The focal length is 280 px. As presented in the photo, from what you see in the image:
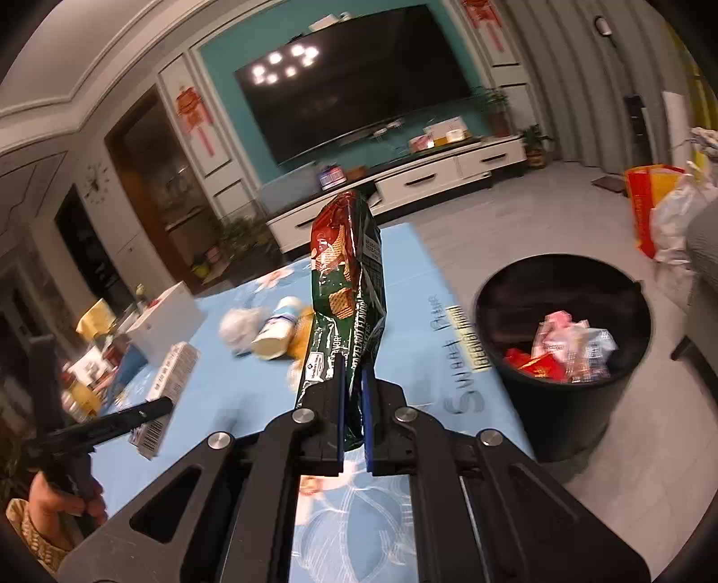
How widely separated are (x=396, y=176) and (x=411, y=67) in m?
0.93

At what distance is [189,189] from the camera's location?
129.34 inches

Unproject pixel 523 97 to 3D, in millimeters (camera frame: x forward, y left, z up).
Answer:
(1592, -1438, 1653)

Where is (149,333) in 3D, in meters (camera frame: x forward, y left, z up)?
(0.468, 0.445, -0.092)

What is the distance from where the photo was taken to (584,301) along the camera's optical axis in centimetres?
27.6

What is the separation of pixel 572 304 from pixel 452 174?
1.71m

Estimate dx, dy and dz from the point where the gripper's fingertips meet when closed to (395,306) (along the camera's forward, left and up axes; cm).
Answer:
(23.9, -5.2, 1.7)

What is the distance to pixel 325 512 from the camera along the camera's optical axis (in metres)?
0.17

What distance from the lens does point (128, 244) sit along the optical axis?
2195 millimetres

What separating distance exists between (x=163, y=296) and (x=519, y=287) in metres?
0.73

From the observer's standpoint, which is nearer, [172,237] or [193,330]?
[193,330]

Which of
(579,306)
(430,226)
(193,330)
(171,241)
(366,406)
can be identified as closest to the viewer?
(366,406)

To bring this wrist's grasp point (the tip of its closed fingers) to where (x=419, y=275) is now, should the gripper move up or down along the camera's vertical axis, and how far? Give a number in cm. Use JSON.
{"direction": "up", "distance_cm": 6.0}

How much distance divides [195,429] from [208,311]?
42.2 centimetres

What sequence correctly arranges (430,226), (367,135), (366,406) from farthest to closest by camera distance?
1. (367,135)
2. (430,226)
3. (366,406)

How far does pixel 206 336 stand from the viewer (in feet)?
1.78

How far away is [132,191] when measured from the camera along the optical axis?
1986 millimetres

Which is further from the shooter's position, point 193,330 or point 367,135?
point 367,135

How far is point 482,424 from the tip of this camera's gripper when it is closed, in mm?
134

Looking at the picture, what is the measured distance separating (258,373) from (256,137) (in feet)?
6.74

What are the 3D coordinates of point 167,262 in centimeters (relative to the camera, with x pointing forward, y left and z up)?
(240.1, 197.4, 30.5)

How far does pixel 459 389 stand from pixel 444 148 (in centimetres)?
189.0

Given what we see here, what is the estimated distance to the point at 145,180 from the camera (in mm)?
2273

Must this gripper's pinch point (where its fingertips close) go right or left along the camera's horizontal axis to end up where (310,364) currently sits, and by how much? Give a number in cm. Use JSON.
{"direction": "left", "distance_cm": 2.1}

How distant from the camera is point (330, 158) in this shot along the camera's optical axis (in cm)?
193.2

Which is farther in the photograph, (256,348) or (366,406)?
(256,348)

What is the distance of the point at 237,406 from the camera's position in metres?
0.32
